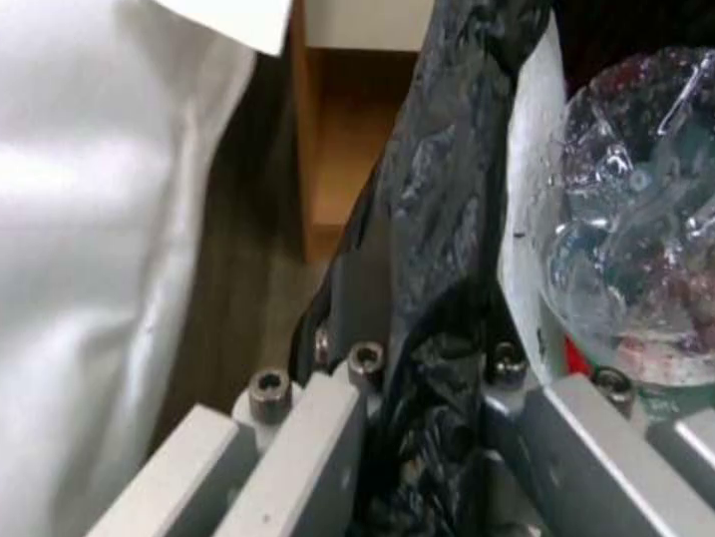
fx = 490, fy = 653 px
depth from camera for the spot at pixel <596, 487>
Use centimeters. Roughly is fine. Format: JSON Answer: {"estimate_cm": 7}
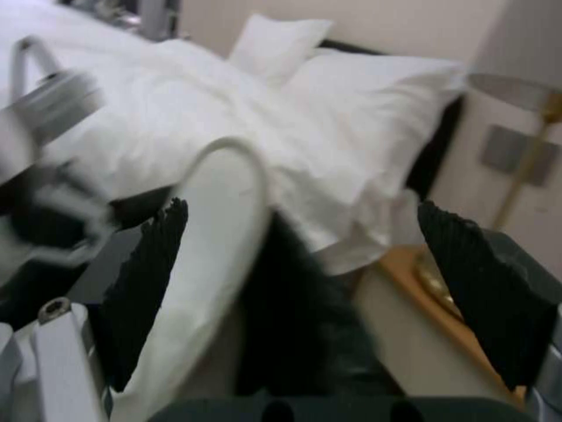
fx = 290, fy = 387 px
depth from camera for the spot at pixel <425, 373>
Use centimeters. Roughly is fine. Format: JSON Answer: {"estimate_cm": 56}
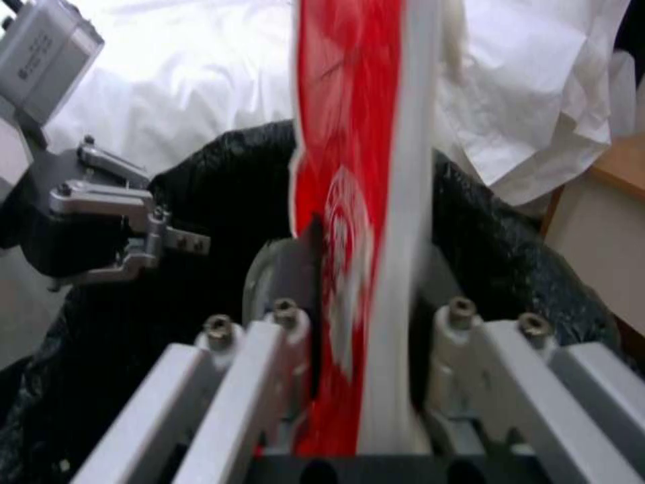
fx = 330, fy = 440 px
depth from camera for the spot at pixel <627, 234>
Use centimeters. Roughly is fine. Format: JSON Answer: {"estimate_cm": 49}
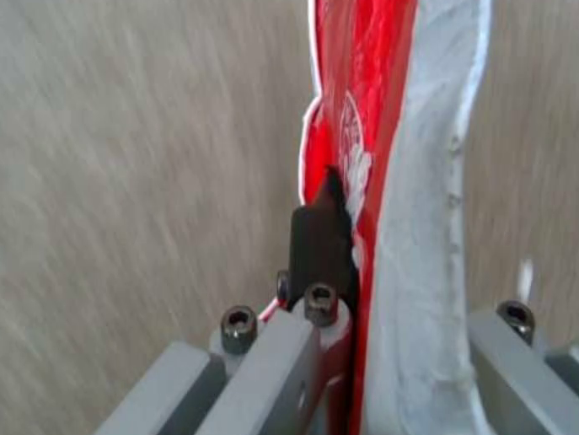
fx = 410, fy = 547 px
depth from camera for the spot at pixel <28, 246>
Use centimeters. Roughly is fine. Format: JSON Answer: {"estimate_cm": 20}
